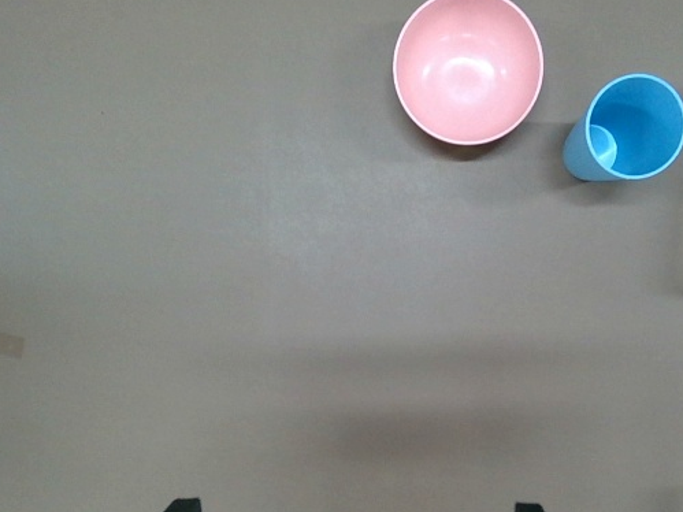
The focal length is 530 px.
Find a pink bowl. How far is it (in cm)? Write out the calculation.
Location: (468, 55)
Edge pixels: (393, 67), (542, 67)
Size in the image = 542 - 393 = 149 px
True size ≈ 13.6 cm
Distance from the camera = focal length · true size / size in the image = 530 · 13.6 / 149 = 48.4 cm
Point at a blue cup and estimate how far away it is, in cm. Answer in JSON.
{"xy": [630, 134], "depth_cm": 49.8}
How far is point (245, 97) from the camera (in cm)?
52.5
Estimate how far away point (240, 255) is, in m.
0.543
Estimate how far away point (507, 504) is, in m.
0.576
